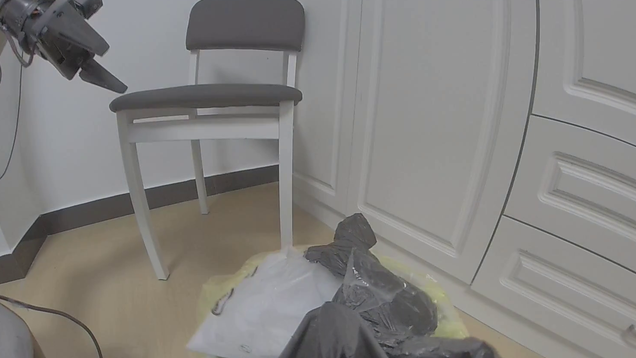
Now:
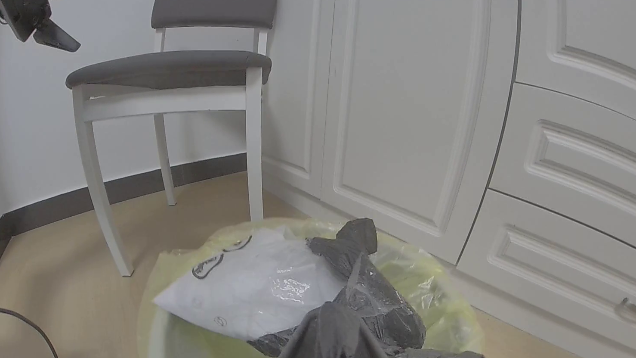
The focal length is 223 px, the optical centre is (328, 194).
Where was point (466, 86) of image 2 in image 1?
[484, 116]
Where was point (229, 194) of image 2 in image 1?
[258, 204]
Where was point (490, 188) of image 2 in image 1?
[505, 214]
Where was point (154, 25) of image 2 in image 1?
[189, 47]
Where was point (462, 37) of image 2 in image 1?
[481, 67]
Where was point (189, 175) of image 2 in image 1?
[221, 186]
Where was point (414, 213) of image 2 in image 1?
[433, 234]
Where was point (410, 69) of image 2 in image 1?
[431, 98]
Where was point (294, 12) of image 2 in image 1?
[321, 35]
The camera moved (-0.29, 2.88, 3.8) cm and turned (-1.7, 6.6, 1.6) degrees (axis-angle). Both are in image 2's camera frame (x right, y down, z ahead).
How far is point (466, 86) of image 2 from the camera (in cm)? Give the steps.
Match in image 1: (484, 116)
Lens distortion: too large to triangulate
Estimated depth ~ 32.2 cm
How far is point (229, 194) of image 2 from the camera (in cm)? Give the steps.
Match in image 1: (258, 204)
Lens distortion: small
Corrected for the turn = (258, 204) rotated by (1.7, -6.6, -1.6) degrees = (229, 200)
Shift in y = 200 - 194 = 6 px, too small to triangulate
Estimated depth ~ 82.8 cm
